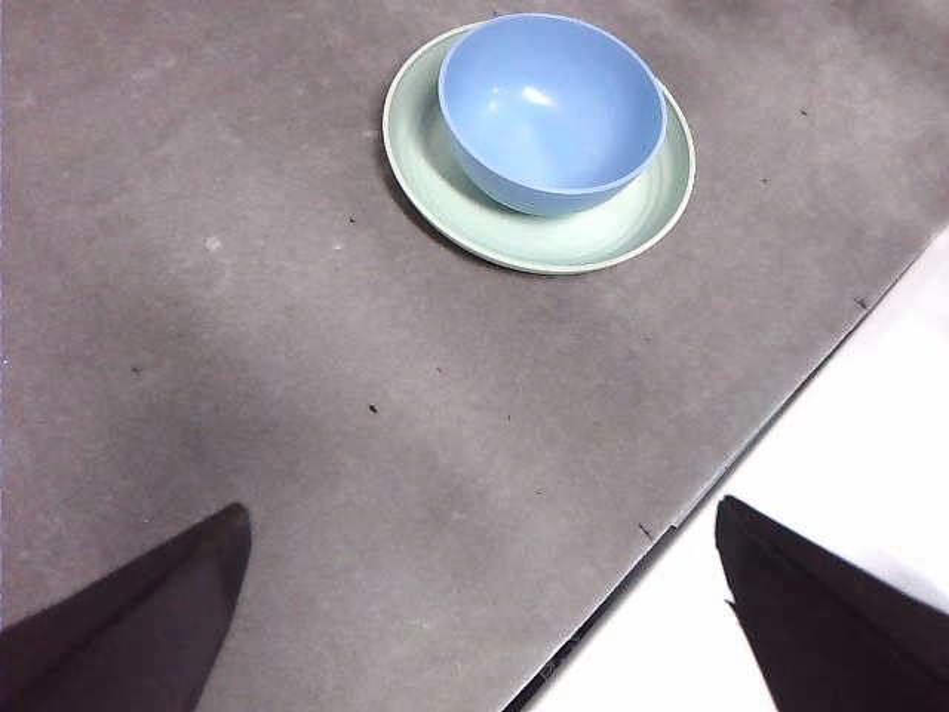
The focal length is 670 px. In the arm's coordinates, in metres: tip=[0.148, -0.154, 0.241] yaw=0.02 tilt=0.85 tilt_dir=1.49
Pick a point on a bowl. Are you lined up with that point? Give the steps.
Bowl: at (552, 109)
Where the gripper would land if it went straight down: (438, 639)
Offset right in the image ≈ 0.066 m
Offset up in the image ≈ 0.327 m
Image right, in the arm's axes = (cos(yaw), sin(yaw)) = (cos(0.02), sin(0.02)) = (1.000, 0.020)
Image up, in the arm's axes = (-sin(yaw), cos(yaw)) = (-0.020, 1.000)
Move = offset right × image right + offset up × image up = 0.066 × (1.000, 0.020) + 0.327 × (-0.020, 1.000) = (0.059, 0.328) m
Target = tip + move = (0.148, -0.154) + (0.059, 0.328) = (0.207, 0.174) m
Distance to move = √(0.059² + 0.328²) = 0.333 m
Lined up (within 0.02 m)? 0.333 ≥ 0.02, so no
